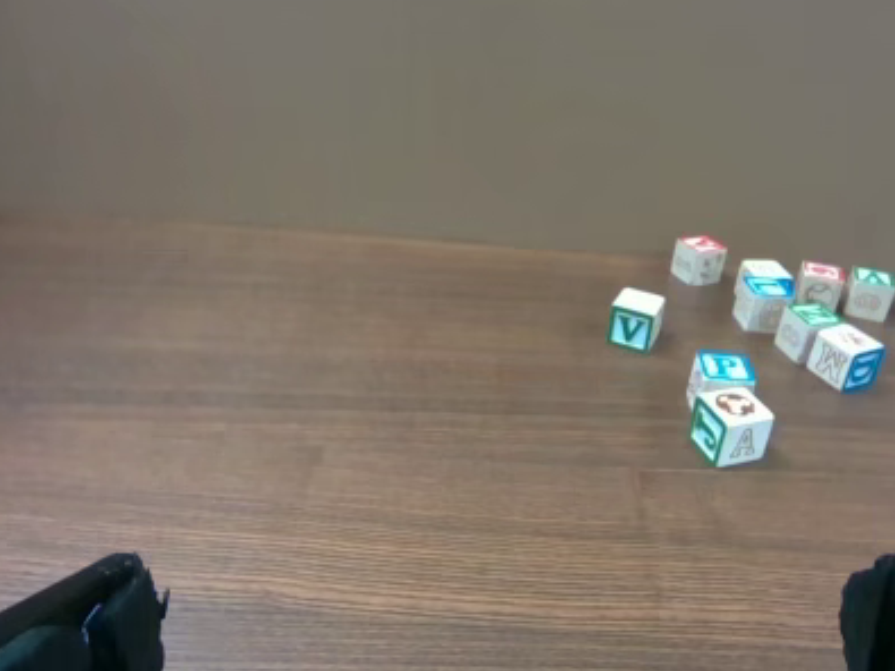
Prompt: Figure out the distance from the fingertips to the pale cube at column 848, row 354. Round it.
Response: approximately 16 inches

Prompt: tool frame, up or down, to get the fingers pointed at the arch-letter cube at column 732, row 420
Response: down

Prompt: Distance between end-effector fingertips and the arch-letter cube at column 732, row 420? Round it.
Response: approximately 12 inches

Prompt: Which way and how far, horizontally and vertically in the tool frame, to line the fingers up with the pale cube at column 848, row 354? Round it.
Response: right 8 inches, down 6 inches

